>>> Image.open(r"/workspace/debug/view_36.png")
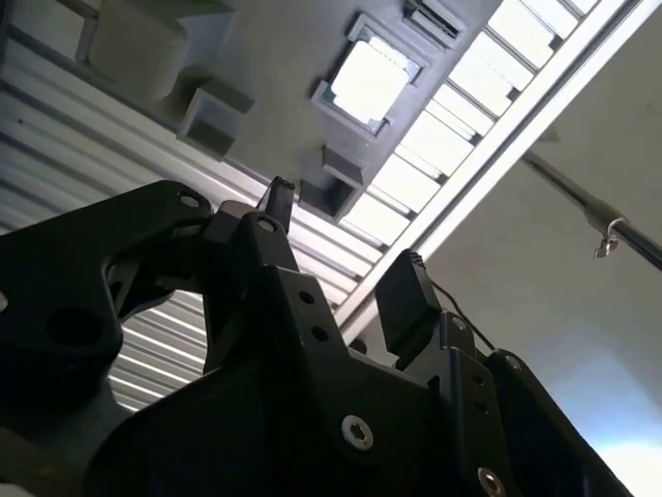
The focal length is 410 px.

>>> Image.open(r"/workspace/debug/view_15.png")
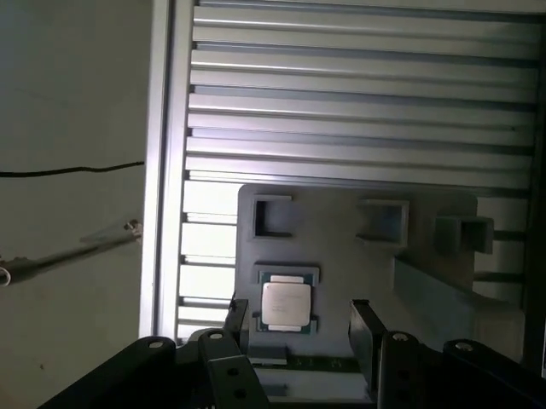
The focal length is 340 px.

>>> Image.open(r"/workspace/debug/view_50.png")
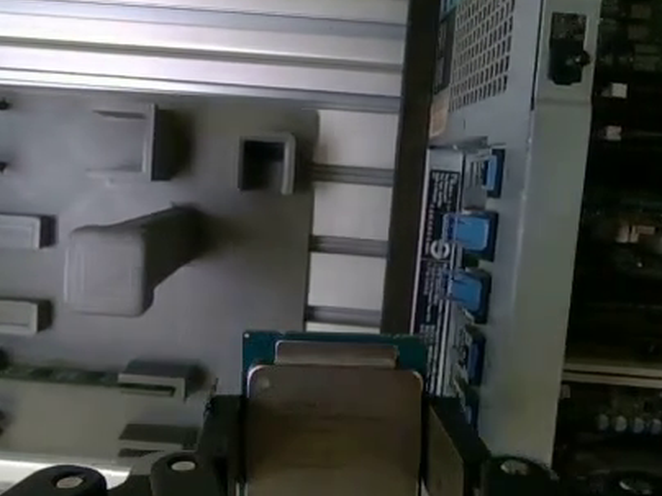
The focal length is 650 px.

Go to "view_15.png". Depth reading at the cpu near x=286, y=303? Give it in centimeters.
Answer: Roughly 29.4 centimetres from the viewpoint.
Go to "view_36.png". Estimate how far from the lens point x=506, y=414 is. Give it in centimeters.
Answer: 10.0 centimetres, roughly.
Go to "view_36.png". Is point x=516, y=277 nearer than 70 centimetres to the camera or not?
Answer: nope
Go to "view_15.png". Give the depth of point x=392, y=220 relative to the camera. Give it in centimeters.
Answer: Around 28.7 centimetres.
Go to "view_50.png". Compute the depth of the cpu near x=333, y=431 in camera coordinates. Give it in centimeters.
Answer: About 16.0 centimetres.
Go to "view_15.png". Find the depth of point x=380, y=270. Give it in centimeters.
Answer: Approximately 30.7 centimetres.
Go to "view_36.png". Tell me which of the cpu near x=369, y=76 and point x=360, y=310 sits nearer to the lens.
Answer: The cpu near x=369, y=76, it seems.
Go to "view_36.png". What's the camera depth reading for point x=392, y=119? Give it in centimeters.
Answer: Roughly 30.0 centimetres.
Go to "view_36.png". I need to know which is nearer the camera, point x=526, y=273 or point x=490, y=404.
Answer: Point x=490, y=404, I think.
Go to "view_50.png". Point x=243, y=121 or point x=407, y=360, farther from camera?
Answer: Probably point x=243, y=121.
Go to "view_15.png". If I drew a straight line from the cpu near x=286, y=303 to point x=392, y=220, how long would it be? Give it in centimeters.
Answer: It comes to 11.7 centimetres.
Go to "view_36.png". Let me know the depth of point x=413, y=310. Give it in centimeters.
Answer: 12.6 centimetres or so.
